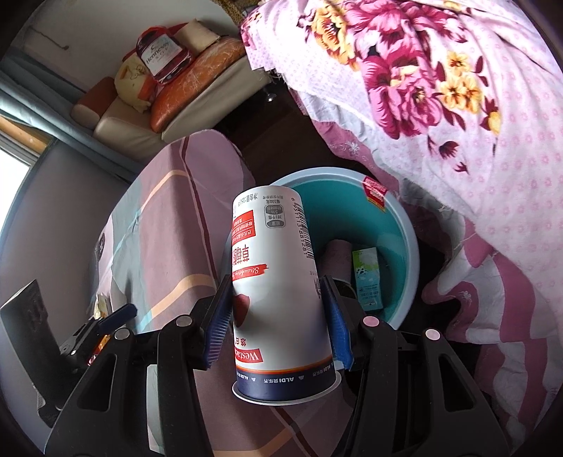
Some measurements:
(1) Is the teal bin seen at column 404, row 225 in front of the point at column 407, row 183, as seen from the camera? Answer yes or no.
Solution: Yes
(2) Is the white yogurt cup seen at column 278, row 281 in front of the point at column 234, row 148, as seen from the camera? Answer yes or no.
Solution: Yes
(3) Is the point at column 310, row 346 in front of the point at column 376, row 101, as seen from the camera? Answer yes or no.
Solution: Yes
